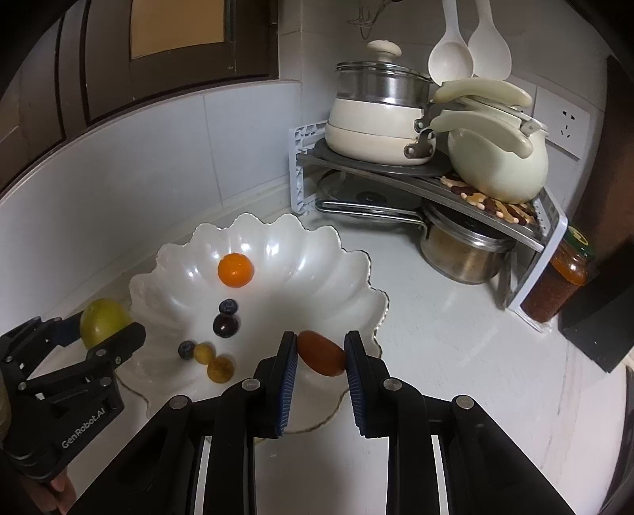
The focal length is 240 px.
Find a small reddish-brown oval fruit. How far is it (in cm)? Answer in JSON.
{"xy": [322, 355], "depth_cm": 10.9}
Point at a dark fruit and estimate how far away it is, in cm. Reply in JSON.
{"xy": [225, 324], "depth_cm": 24.0}
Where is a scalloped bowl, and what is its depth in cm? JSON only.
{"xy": [307, 283], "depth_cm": 30.4}
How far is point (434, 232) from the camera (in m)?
0.32
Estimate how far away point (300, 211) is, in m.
0.42
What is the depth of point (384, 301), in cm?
21.1
